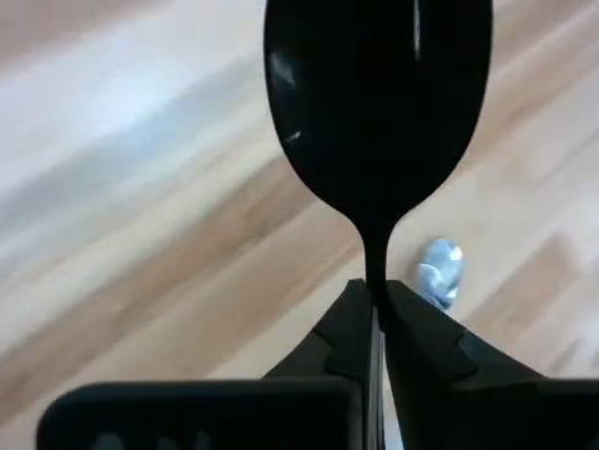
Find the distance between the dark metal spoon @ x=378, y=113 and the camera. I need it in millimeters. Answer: Somewhere near 88 mm.
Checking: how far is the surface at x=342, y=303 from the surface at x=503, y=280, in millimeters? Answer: Roughly 239 mm in a straight line.
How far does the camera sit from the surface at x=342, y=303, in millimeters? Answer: 89 mm or so.
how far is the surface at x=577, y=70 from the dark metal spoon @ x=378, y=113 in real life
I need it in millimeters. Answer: About 294 mm.
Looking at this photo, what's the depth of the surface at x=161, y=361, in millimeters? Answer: The camera is 221 mm from the surface at x=161, y=361.
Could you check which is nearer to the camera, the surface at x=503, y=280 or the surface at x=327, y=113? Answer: The surface at x=327, y=113 sits closer.
